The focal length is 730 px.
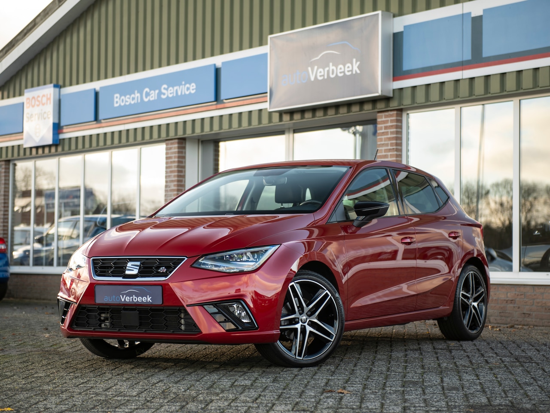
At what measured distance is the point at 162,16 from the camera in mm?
14000

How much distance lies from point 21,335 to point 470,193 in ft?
19.9

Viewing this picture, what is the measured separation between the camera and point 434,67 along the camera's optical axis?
10008mm

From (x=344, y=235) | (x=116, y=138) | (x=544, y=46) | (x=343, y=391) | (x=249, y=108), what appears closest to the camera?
(x=343, y=391)

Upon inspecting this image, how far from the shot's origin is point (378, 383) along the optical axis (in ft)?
16.1

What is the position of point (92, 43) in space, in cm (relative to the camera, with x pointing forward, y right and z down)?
(1533, -385, -343)

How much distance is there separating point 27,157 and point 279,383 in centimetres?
1353

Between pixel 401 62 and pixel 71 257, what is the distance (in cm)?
619

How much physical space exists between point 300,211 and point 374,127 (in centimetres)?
582

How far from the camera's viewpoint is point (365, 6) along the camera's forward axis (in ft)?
35.6

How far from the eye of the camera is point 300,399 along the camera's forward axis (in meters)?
4.34

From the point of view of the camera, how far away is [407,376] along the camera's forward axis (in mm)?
5152

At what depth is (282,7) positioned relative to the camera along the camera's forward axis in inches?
472

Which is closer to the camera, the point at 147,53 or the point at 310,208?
the point at 310,208

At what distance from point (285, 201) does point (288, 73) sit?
585 cm

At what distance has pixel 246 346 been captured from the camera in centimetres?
670

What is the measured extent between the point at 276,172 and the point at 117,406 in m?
2.89

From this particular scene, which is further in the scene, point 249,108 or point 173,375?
point 249,108

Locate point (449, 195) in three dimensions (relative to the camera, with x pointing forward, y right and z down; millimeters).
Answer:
(7504, 1798, -109)

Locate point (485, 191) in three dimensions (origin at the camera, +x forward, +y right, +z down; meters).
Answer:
(9.88, 2.86, -0.20)

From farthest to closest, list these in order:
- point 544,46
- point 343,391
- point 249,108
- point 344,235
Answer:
point 249,108 → point 544,46 → point 344,235 → point 343,391

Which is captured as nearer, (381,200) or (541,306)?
(381,200)

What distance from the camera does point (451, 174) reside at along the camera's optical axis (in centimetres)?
1021
